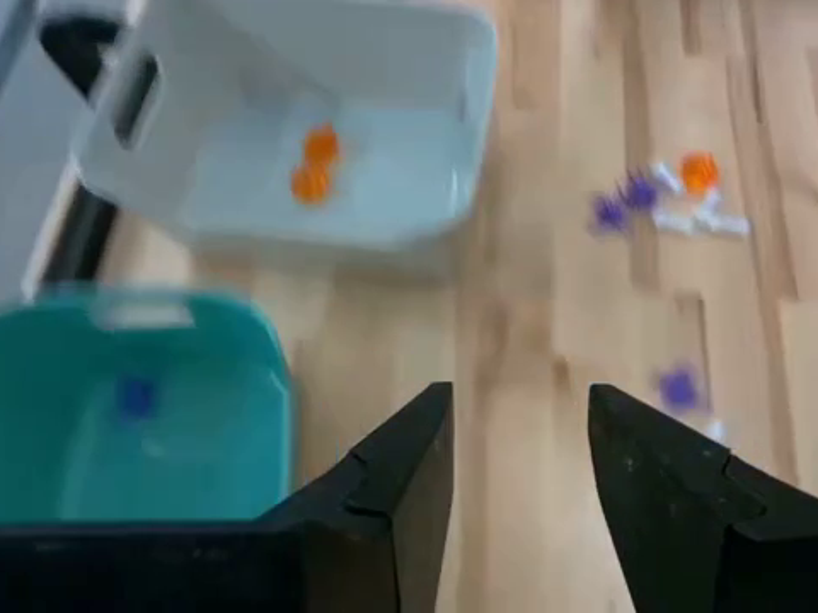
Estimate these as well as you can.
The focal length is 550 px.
**To end up at the orange pumpkin bead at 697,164, should the teal bin at 106,401 be nudged left or right?**
right

**Would the fingertips end up short of the teal bin at 106,401 if the gripper moved forward exactly 0.1 m?**
yes

**Which vertical direction in the image leads the gripper toward the orange pumpkin bead?**
up

**The teal bin at 106,401 is the goal: which vertical direction on screen gets the orange pumpkin bead there?**
down

